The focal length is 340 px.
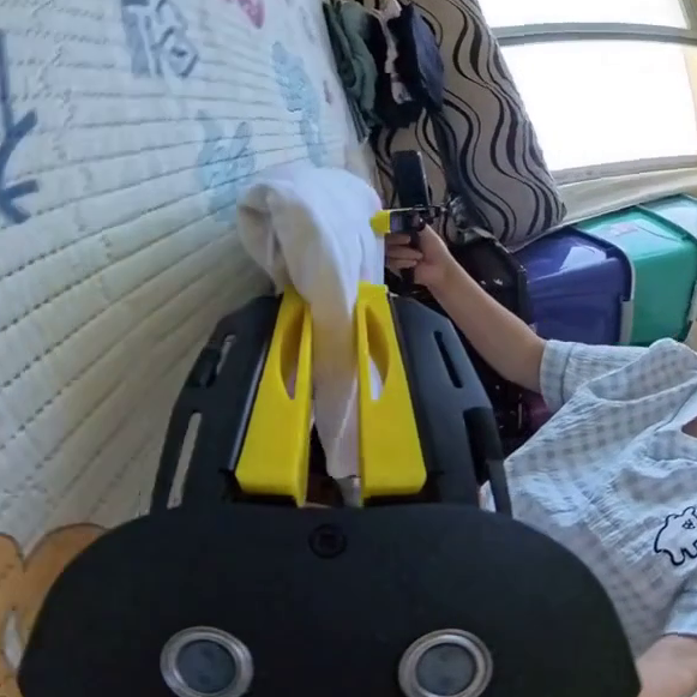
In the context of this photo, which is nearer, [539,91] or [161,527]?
[161,527]

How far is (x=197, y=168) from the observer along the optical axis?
0.631 ft

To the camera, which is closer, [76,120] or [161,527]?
[161,527]

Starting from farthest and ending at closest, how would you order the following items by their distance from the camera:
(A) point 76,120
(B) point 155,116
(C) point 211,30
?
(C) point 211,30 → (B) point 155,116 → (A) point 76,120

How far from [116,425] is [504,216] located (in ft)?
5.023

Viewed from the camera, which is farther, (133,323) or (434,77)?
(434,77)

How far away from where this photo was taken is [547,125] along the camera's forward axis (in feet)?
4.925

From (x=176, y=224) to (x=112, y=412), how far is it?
11.4cm

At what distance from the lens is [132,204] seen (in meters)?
0.143

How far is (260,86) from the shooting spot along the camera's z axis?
0.275 m

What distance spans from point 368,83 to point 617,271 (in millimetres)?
1096

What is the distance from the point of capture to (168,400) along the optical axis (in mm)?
172

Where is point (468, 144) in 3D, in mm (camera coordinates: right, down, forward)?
(521, -832, 1187)

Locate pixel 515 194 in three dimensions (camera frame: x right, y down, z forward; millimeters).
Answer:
(735, -631, 1249)

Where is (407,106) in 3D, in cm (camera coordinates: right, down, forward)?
(21.2, -81.3, 93.9)

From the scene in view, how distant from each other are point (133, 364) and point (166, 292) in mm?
46

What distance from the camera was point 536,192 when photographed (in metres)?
1.233

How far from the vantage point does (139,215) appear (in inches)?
5.88

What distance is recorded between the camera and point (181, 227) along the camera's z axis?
0.182m

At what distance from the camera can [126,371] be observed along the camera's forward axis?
14.5 cm

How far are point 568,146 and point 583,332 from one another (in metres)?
1.276

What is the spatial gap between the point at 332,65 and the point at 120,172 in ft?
2.709

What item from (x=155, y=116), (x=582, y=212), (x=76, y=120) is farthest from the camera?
(x=582, y=212)
